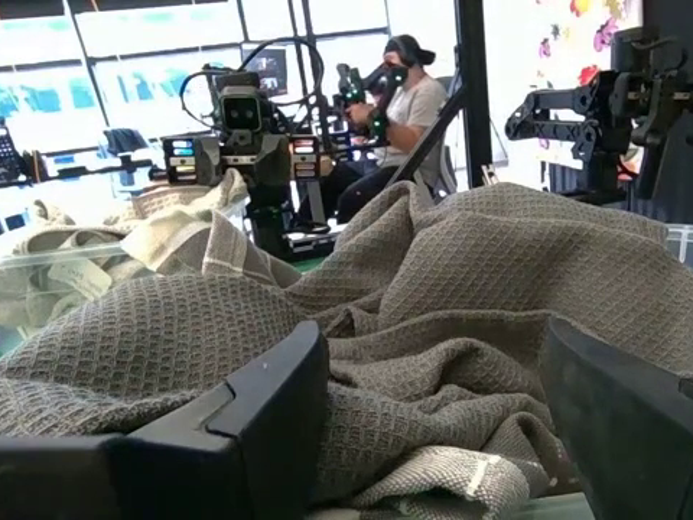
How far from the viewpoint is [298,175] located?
616mm

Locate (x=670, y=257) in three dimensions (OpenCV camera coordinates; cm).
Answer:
(15.7, -0.1, 21.1)

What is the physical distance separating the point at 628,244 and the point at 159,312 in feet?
0.686

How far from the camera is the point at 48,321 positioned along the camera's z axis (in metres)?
0.511

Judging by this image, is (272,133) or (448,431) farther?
(272,133)

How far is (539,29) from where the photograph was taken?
3.145 m

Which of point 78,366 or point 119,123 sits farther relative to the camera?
point 119,123

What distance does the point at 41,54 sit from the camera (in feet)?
12.838

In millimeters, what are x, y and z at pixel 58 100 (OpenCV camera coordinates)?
(-2320, -1291, 3995)

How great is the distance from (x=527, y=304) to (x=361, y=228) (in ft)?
0.331

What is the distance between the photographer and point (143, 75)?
4.001 meters

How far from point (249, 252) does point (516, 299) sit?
0.136m

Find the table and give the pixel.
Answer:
[308,265]

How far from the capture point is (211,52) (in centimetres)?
399.8

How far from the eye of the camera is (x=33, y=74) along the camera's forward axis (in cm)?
393.4

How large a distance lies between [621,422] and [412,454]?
0.067m

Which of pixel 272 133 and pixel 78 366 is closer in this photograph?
pixel 78 366

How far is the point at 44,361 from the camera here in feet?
0.469
